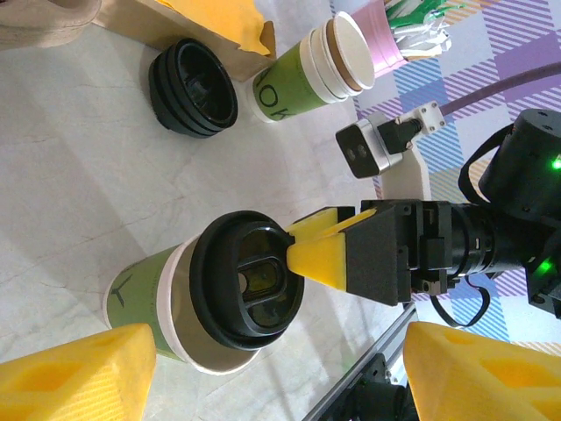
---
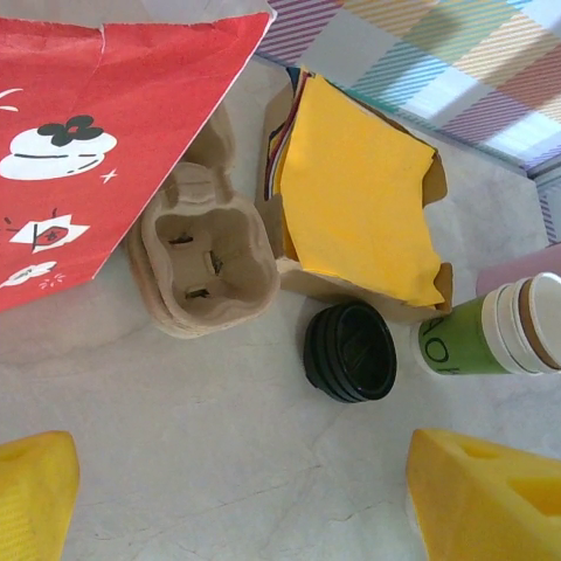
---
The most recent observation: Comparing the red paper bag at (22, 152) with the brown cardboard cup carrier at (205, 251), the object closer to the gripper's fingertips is the red paper bag.
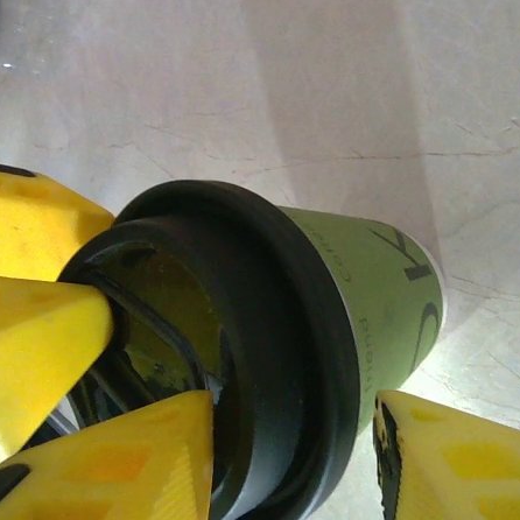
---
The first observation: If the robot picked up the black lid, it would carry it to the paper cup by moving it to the left in the frame.
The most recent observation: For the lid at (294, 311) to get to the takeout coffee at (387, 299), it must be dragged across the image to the right.
